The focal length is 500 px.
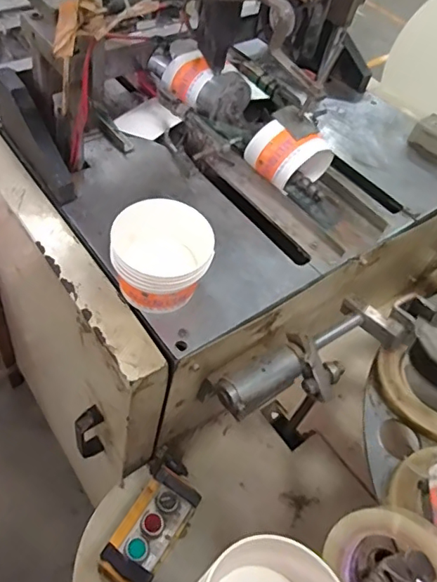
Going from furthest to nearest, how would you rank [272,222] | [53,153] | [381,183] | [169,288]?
[381,183]
[272,222]
[53,153]
[169,288]

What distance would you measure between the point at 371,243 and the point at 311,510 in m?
0.41

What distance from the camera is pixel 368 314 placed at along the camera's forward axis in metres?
0.74

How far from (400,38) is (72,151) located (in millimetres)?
2254

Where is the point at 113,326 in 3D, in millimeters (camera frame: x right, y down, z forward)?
(-125, 41, 588)

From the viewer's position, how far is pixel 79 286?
612 millimetres

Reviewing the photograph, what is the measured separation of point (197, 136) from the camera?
735mm

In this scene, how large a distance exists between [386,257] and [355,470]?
343mm

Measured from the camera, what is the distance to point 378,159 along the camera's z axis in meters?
0.86

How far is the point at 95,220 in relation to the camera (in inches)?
27.09

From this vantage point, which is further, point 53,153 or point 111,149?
point 111,149

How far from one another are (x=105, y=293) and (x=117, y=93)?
1.380 feet

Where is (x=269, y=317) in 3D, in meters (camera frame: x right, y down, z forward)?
(0.063, 0.032, 0.657)

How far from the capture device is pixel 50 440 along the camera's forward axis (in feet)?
4.86

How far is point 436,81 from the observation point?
2392 millimetres

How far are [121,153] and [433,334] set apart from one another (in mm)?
518

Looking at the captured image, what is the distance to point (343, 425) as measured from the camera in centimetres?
89.8

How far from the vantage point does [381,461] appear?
673 mm

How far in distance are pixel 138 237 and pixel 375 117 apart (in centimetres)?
56.5

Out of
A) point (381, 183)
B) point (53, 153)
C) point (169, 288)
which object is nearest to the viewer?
point (169, 288)

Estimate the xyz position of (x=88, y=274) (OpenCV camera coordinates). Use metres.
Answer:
(-0.164, -0.022, 0.620)

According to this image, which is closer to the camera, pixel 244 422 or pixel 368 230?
pixel 368 230

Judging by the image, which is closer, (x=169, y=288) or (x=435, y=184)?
(x=169, y=288)
